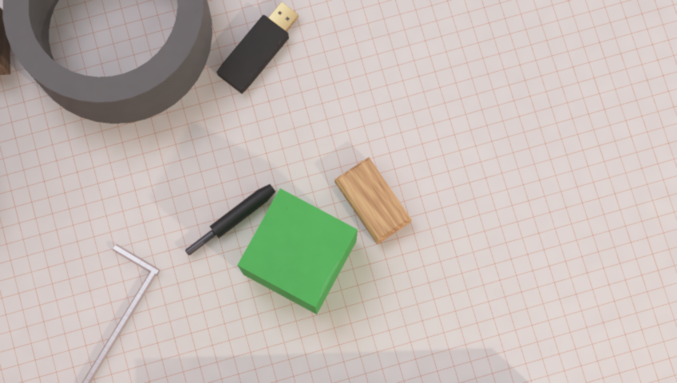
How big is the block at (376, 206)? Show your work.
True size ≈ 4.1 cm
Edge pixels: (351, 168), (394, 232)
Apparent size = √((394 − 351)² + (232 − 168)²) = 77 px
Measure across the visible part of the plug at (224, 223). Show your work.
True size ≈ 5.6 cm
Edge pixels: (187, 252), (272, 188)
Apparent size = √((272 − 187)² + (252 − 188)²) = 106 px
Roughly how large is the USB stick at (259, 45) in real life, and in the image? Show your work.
True size ≈ 5.3 cm
Edge pixels: (228, 83), (290, 9)
Apparent size = √((290 − 228)² + (83 − 9)²) = 97 px
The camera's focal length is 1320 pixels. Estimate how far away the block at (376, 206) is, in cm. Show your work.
Depth = focal length × true size / apparent size = 1320 × 4.1 / 77 = 70.3 cm
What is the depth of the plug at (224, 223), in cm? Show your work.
Depth = focal length × true size / apparent size = 1320 × 5.6 / 106 = 69.7 cm
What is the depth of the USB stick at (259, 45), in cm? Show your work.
Depth = focal length × true size / apparent size = 1320 × 5.3 / 97 = 72.1 cm
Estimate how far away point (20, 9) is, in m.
0.671
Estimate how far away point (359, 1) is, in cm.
72.2
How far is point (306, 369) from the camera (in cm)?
68.7
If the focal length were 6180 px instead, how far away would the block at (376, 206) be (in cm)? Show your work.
Depth = focal length × true size / apparent size = 6180 × 4.1 / 77 = 329.1 cm
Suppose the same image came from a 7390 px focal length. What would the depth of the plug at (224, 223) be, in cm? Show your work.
Depth = focal length × true size / apparent size = 7390 × 5.6 / 106 = 390.4 cm
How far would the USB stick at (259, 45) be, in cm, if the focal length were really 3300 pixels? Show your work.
Depth = focal length × true size / apparent size = 3300 × 5.3 / 97 = 180.3 cm
